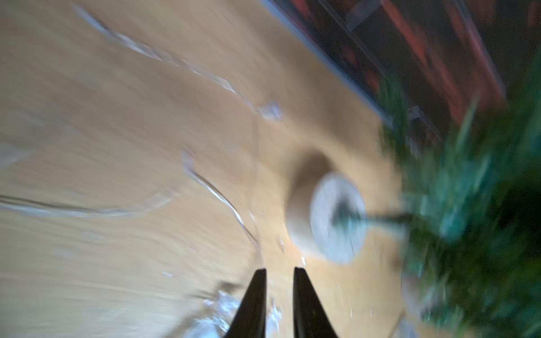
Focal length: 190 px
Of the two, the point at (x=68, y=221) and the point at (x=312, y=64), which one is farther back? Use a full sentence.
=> Of the point at (x=68, y=221) and the point at (x=312, y=64), the more distant from the viewpoint is the point at (x=312, y=64).
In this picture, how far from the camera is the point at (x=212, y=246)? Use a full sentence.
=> The range from the camera to the point at (x=212, y=246) is 7.5 inches.
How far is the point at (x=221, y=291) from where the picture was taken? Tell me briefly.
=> The point at (x=221, y=291) sits 7.5 inches from the camera.
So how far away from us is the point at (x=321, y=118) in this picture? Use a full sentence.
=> The camera is separated from the point at (x=321, y=118) by 11.7 inches.
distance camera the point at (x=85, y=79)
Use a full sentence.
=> In this image, the depth of the point at (x=85, y=79) is roughly 6.2 inches.
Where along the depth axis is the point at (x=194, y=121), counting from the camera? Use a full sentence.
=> The z-distance from the camera to the point at (x=194, y=121) is 7.8 inches.
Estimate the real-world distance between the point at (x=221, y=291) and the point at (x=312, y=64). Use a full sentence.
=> Measured in 3D, the distance from the point at (x=221, y=291) to the point at (x=312, y=64) is 12.4 inches.
